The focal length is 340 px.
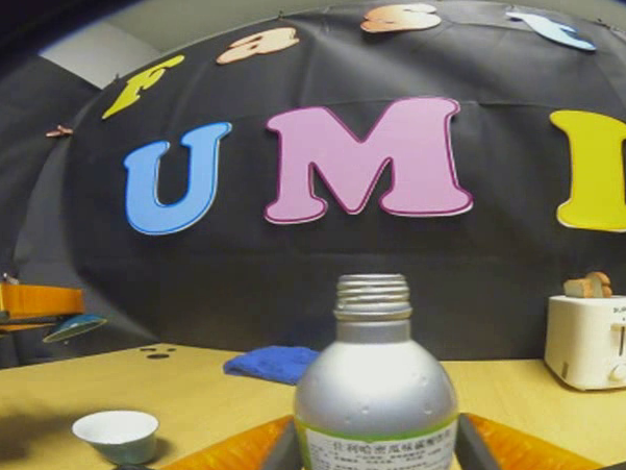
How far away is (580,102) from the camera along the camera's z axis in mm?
442

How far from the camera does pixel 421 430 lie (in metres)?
0.09

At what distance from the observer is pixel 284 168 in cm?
59.6

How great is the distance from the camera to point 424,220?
1.744ft

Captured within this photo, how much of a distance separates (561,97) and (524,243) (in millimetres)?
358

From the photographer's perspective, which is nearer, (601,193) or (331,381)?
(331,381)

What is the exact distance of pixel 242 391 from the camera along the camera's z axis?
1.472 feet

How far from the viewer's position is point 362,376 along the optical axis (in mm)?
104

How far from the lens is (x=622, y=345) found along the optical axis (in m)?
0.25

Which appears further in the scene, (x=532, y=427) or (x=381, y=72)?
(x=381, y=72)

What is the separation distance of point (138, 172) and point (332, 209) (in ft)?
1.54

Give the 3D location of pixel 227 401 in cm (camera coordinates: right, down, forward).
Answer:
(-13.4, 25.8, 40.5)

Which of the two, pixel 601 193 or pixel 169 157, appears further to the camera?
pixel 169 157

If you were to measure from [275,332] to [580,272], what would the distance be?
23.61 inches

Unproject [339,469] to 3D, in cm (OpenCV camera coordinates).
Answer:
(0.5, 9.6, 9.2)

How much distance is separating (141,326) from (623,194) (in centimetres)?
111.1

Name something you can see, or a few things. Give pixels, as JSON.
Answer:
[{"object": "capless water bottle", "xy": [375, 425]}]

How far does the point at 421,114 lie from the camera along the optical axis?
53.6cm
